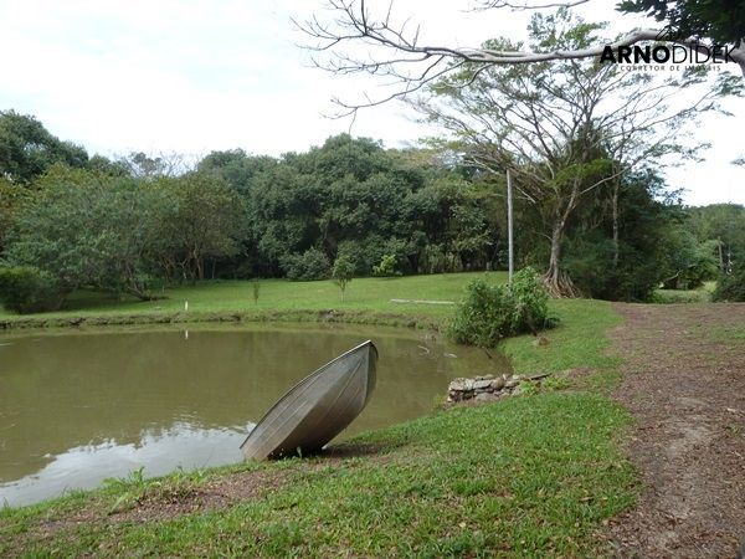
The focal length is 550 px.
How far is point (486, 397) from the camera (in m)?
8.277
